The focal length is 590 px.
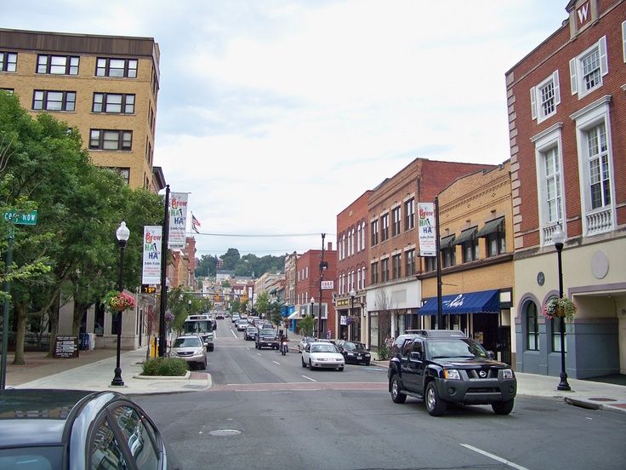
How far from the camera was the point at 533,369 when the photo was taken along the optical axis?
25.6 metres

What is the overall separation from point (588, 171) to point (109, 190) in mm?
22108

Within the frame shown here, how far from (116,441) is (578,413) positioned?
13.9 meters

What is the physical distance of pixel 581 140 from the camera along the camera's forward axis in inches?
905

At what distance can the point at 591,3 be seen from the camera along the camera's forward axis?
22.6 metres

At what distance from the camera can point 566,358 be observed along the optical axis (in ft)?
76.8

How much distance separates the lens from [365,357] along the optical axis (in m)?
35.0

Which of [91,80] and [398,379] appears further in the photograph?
[91,80]

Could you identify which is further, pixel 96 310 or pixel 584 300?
pixel 96 310

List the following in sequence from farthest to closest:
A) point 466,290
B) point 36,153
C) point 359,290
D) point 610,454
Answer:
1. point 359,290
2. point 466,290
3. point 36,153
4. point 610,454

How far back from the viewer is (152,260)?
23.2 m

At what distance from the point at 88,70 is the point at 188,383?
1392 inches

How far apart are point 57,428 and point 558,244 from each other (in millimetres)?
19230

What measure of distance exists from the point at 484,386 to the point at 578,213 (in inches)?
502

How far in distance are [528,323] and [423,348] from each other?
14366 millimetres

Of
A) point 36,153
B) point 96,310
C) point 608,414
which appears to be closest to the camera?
point 608,414

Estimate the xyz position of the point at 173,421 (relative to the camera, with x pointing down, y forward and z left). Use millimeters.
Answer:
(3933, 12430, 2930)

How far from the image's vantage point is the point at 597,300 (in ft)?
75.4

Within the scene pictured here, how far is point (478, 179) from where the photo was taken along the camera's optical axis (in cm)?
3244

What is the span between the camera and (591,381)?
21.8m

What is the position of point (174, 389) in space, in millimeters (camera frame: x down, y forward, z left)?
(4922, 18812, 4407)

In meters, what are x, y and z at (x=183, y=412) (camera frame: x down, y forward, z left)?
(4.17, 13.89, 3.05)

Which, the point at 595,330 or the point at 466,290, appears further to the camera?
the point at 466,290
